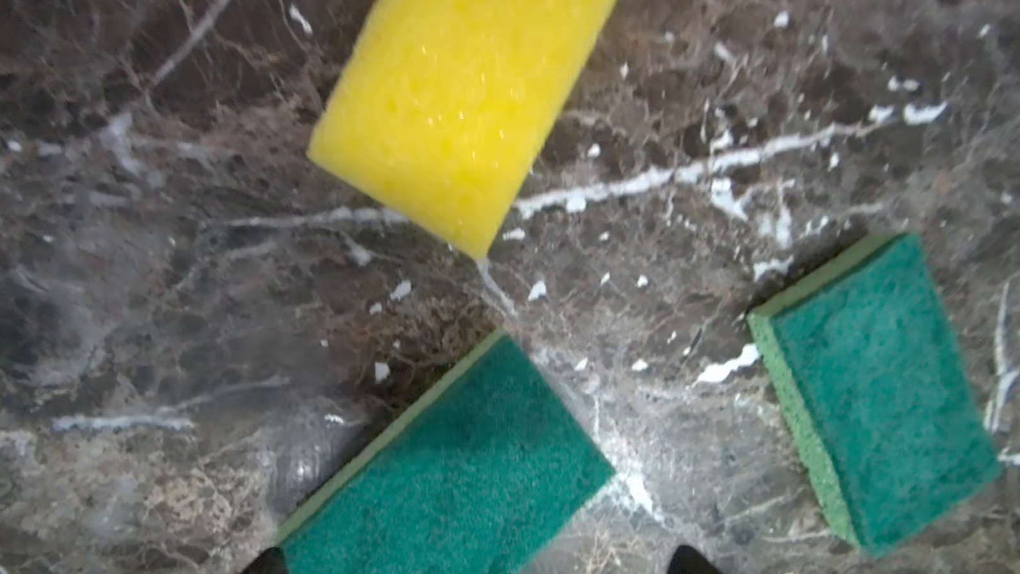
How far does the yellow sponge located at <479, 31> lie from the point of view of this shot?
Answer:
14.2 centimeters
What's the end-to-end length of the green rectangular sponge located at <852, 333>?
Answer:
11.7 centimeters
